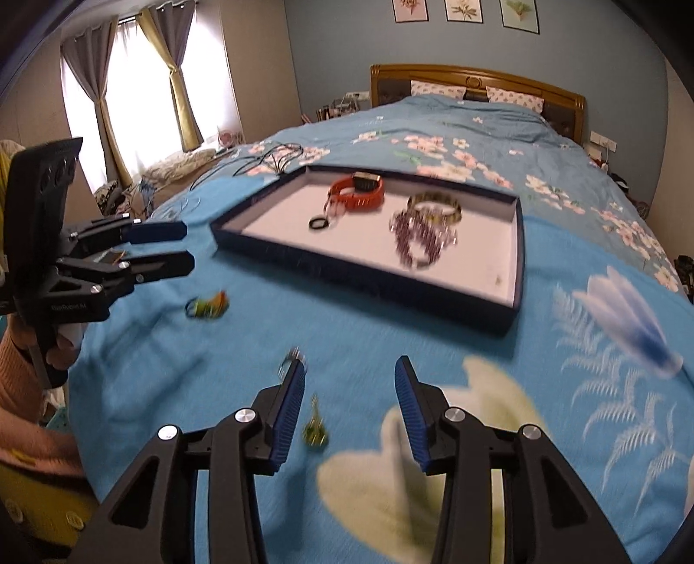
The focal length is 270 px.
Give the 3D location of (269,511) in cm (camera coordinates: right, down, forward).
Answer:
(-4.0, 10.7, 10.0)

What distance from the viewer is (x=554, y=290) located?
0.589ft

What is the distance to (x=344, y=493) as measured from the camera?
0.107 meters

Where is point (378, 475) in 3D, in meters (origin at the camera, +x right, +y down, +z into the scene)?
(0.015, 0.087, 0.111)

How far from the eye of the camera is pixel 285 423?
0.275 feet

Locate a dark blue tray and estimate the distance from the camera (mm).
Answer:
(369, 273), 180 mm

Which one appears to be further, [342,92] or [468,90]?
[342,92]

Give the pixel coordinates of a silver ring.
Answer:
(296, 353)

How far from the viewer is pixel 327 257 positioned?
19.0 cm

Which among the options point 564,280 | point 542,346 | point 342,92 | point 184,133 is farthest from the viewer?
point 342,92

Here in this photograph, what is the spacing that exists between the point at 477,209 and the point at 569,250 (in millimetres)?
119

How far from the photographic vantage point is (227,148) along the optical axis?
204.1 centimetres

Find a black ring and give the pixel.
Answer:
[319, 224]

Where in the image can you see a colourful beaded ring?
(208, 306)

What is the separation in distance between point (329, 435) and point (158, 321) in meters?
0.188

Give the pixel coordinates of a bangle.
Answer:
(434, 206)

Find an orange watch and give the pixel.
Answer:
(360, 193)

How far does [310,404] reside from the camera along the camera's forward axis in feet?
0.472

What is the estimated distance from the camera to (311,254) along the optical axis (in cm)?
19.7

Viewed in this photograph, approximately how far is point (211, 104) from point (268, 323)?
2783mm

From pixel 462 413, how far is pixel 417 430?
0.016m

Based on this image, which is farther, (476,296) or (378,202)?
(378,202)

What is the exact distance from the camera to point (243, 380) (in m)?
0.157
